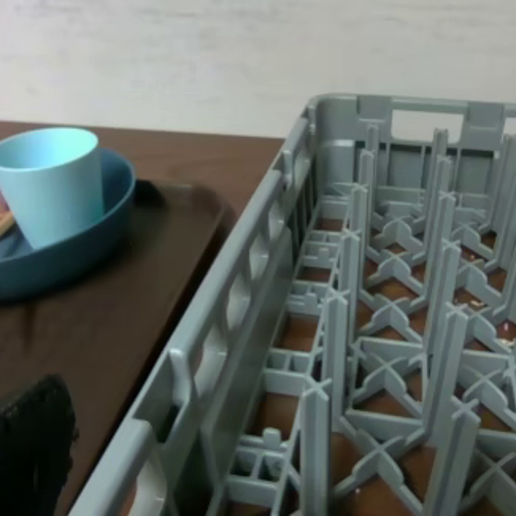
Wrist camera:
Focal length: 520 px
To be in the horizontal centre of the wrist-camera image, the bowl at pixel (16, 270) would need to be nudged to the right.
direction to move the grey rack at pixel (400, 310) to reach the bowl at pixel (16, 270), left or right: left
